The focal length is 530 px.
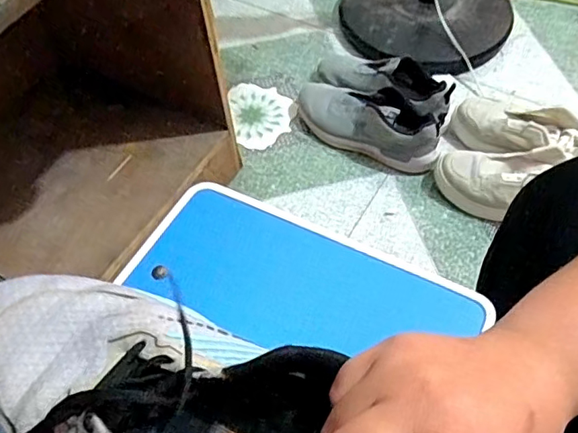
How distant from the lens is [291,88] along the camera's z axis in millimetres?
1183

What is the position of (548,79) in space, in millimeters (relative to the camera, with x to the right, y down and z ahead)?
(531, -274, 1105)

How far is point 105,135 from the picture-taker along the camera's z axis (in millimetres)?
939

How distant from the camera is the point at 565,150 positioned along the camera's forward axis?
88.3cm

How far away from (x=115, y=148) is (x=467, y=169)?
589mm

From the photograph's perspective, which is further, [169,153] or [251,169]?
[251,169]

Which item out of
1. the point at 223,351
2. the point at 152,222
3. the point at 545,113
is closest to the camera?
the point at 223,351

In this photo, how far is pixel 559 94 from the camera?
42.61 inches

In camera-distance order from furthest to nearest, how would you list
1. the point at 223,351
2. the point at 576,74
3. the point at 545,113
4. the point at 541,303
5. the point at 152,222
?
the point at 576,74
the point at 545,113
the point at 152,222
the point at 223,351
the point at 541,303

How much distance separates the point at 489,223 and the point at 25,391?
80.5cm

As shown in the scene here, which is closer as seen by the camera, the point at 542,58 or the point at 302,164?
the point at 302,164

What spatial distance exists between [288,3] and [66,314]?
1.20m

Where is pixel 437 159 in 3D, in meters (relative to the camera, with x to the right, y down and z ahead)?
(0.269, -0.099, 0.970)

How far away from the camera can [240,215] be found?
40.3 cm

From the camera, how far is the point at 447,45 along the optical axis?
114.3cm

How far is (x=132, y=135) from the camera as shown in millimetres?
943

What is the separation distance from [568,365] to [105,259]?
0.70 metres

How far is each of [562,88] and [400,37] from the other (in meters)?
0.35

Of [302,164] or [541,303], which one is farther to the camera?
[302,164]

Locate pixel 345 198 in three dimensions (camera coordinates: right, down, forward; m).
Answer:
(0.104, -0.028, 0.970)

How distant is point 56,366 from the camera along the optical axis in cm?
26.8

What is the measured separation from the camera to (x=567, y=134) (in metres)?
0.92

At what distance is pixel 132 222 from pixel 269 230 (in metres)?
0.49
